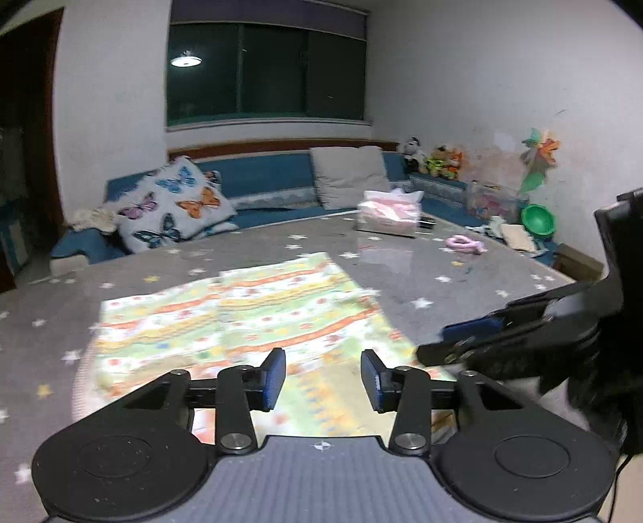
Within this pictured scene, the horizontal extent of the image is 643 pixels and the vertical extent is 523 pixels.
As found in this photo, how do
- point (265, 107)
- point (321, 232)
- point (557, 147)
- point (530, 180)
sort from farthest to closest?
point (265, 107) > point (530, 180) > point (557, 147) > point (321, 232)

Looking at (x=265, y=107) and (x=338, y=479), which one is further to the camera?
(x=265, y=107)

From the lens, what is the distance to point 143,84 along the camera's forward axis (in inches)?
51.13

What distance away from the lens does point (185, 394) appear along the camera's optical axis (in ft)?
0.265

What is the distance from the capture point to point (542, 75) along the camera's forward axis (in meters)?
1.179

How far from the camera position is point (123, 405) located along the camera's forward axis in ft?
0.217

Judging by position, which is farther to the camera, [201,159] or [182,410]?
[201,159]

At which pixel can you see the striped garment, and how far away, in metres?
(257, 322), 0.328 metres

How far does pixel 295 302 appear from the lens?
363 millimetres

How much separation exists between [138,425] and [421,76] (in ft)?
9.393

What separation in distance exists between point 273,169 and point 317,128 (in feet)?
3.204

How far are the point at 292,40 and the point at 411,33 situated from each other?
1103 millimetres

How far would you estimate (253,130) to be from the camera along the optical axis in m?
2.198

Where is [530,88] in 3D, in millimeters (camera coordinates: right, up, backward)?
(1342, 1275, -1301)

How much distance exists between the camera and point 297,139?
224.4cm

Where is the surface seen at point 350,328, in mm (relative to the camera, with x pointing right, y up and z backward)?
(28, -47, -317)

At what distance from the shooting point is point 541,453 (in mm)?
46

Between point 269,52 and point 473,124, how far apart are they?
186.4cm
